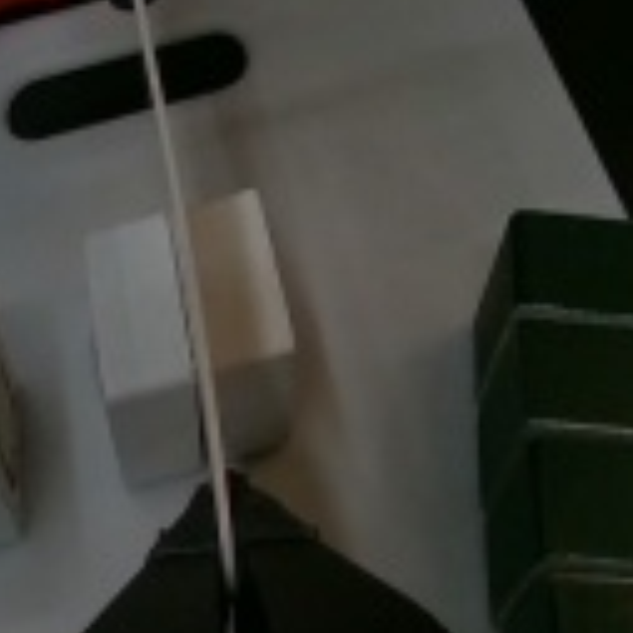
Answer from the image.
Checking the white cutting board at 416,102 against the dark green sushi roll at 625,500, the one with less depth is the dark green sushi roll.
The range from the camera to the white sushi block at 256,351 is 171 mm.
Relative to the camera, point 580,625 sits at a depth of 150 mm.
